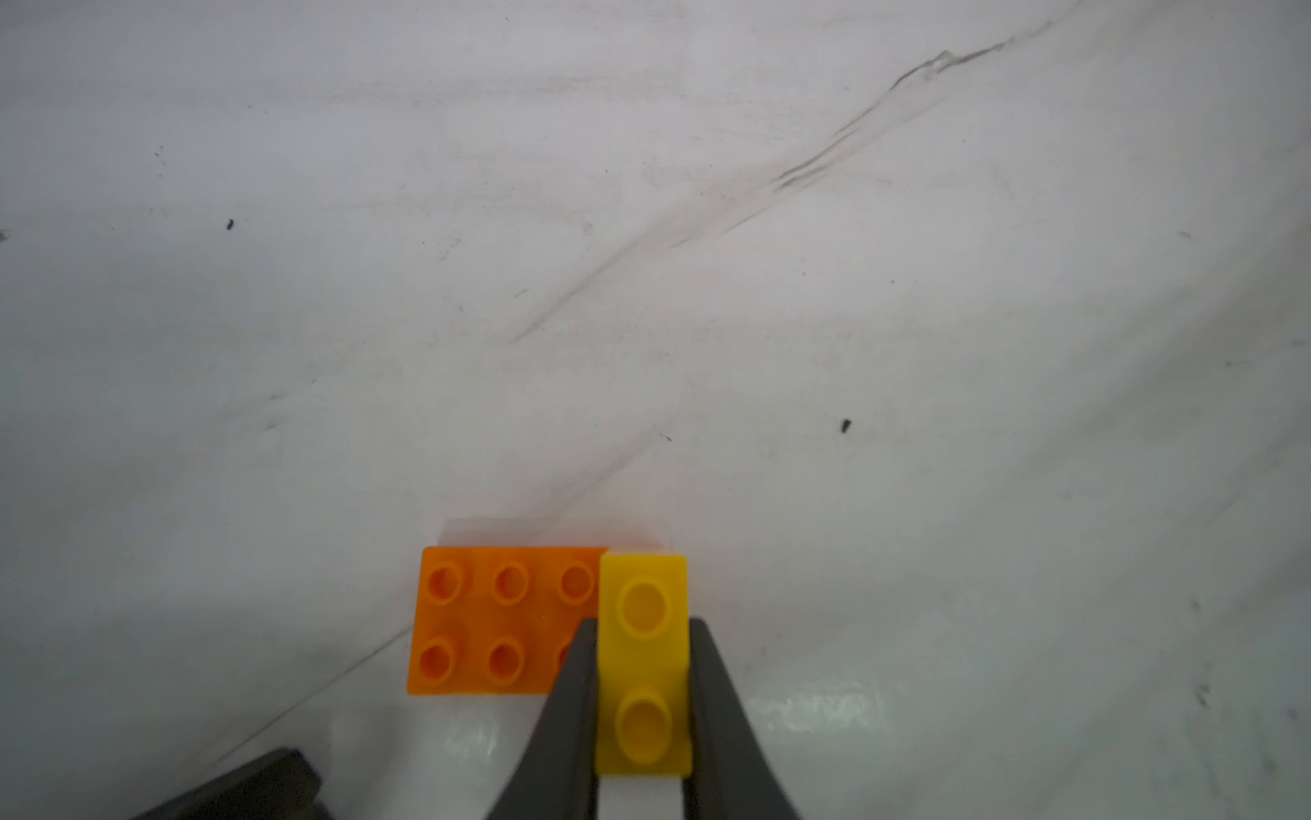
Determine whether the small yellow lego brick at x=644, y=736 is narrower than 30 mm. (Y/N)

Y

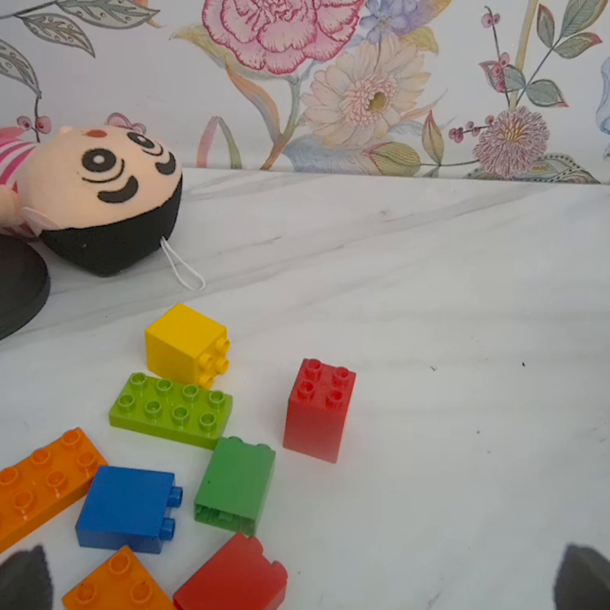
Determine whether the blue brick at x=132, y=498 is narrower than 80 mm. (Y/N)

Y

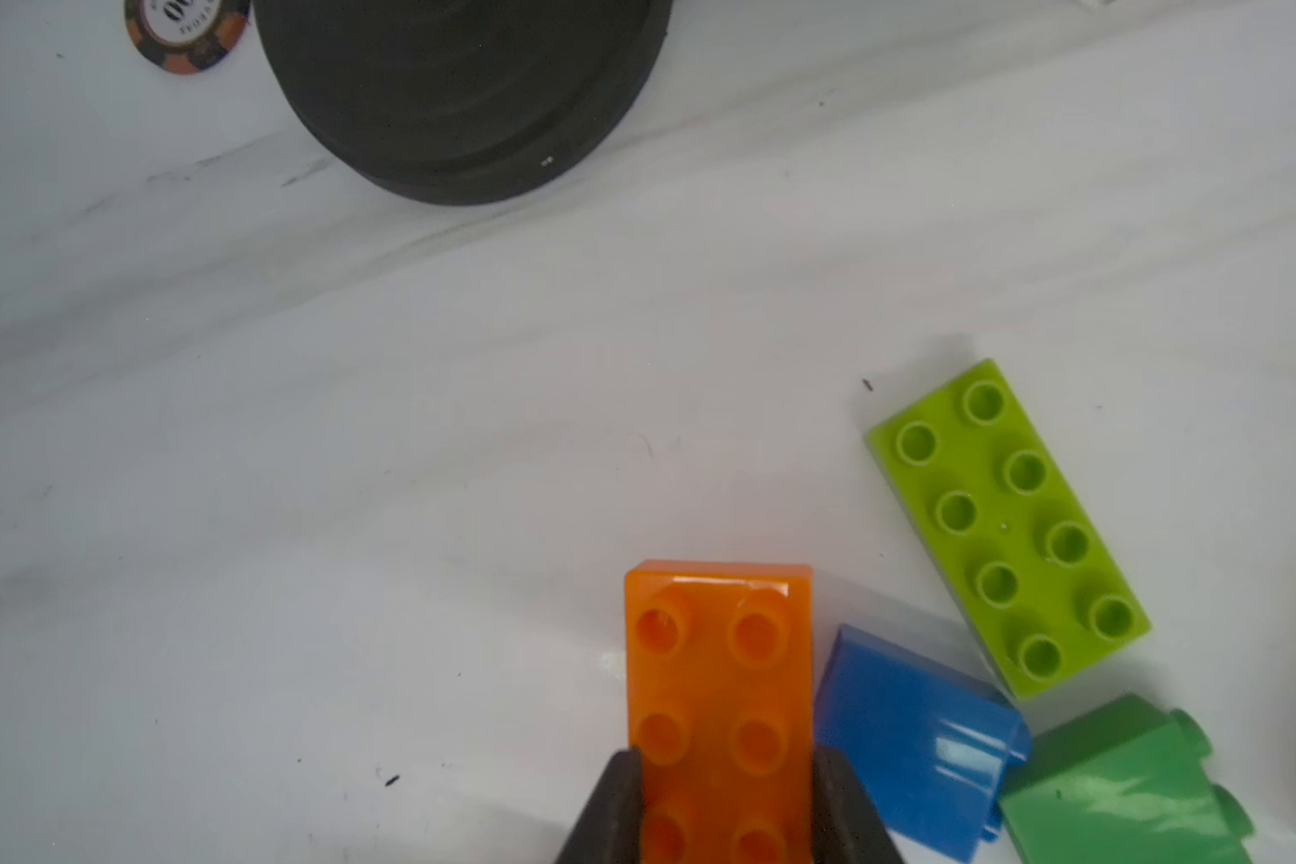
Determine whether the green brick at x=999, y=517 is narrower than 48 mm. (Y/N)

Y

